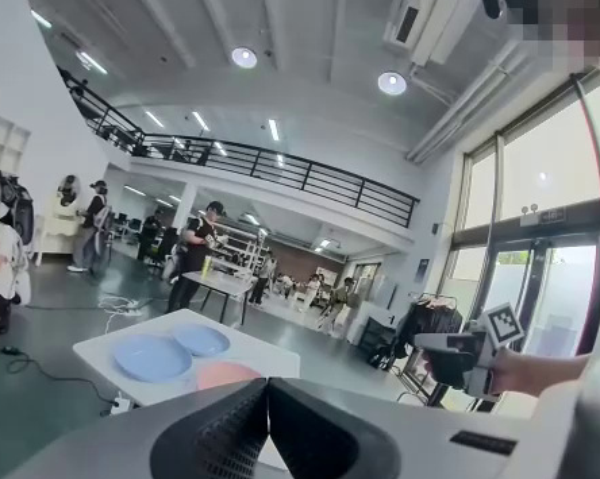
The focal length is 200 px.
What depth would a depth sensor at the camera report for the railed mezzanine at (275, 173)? Maybe 17.6 feet.
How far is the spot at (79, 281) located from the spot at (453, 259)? roughly 21.3 feet
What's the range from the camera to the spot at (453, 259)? That's 11.6 feet.
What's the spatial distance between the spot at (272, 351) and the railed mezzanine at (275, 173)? The distance is about 16.6 feet.
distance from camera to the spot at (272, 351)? That's 2.8 feet.
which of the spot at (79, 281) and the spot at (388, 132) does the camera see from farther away My answer is the spot at (388, 132).
